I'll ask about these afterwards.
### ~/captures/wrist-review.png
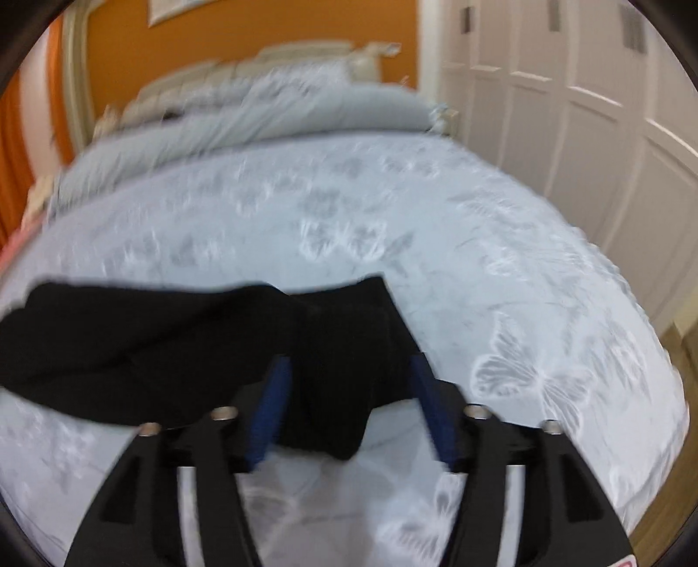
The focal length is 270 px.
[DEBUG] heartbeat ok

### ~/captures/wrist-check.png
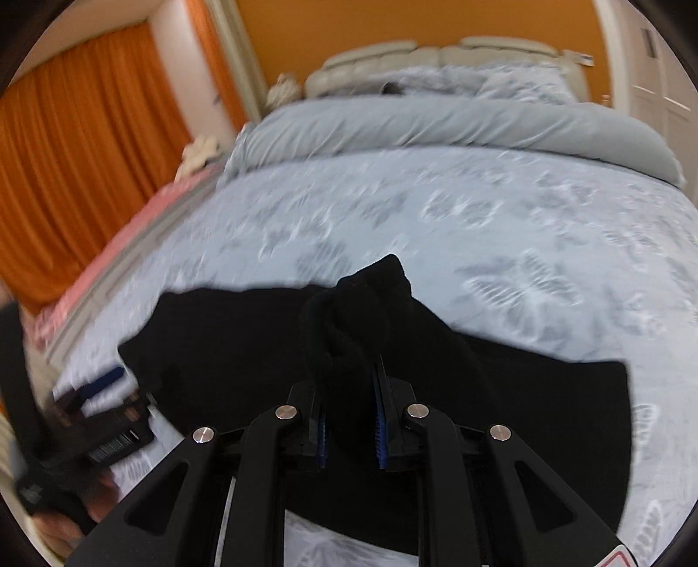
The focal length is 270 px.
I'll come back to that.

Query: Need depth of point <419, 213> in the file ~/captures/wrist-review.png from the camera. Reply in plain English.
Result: Looks like 36.4cm.
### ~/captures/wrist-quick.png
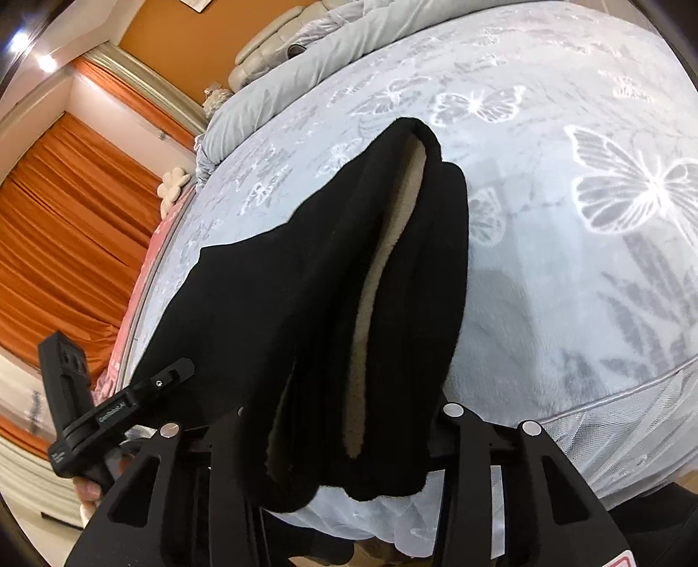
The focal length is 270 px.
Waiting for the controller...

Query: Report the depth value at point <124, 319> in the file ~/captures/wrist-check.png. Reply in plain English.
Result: About 45.9cm from the camera.
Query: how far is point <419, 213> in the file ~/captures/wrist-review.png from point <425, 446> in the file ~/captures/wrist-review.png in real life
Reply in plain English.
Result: Approximately 30.2cm.
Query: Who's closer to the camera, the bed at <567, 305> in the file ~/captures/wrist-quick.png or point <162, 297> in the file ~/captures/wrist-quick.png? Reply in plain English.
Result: The closer one is the bed at <567, 305> in the file ~/captures/wrist-quick.png.
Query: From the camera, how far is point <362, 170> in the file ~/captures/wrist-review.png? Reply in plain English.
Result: About 48.9cm.
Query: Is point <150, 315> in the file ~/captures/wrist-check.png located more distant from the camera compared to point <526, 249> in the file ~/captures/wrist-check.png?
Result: yes
